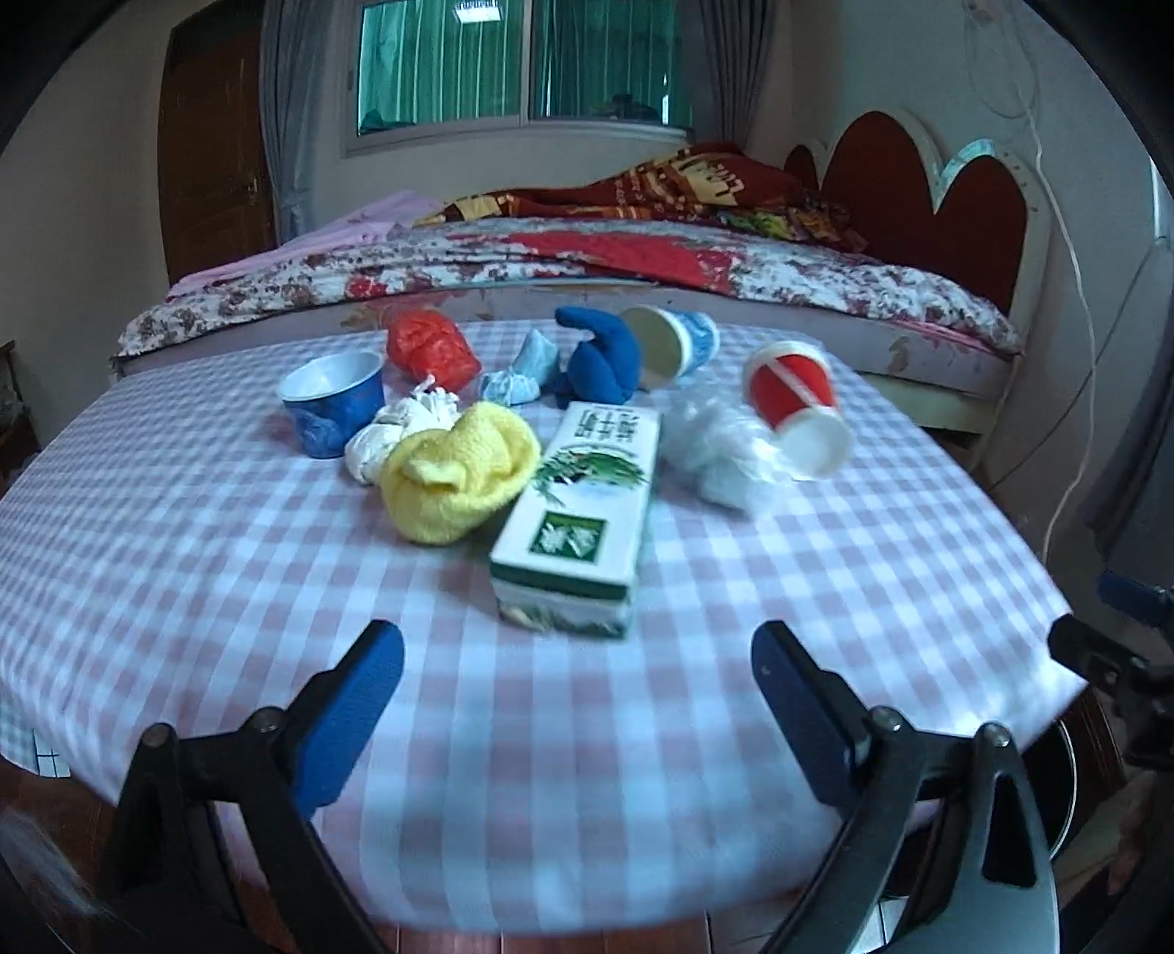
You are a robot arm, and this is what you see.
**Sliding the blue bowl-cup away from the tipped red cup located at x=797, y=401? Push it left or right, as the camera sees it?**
left

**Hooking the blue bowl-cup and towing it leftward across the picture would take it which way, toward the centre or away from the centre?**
away from the centre

